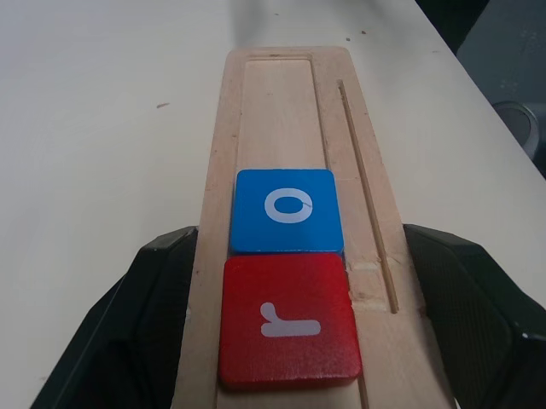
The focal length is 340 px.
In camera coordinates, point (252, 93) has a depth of 14.3cm.
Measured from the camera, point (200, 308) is 8.6cm away.
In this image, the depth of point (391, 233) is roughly 10.2cm.
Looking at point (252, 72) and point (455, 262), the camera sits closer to point (455, 262).
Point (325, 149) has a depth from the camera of 12.4cm.
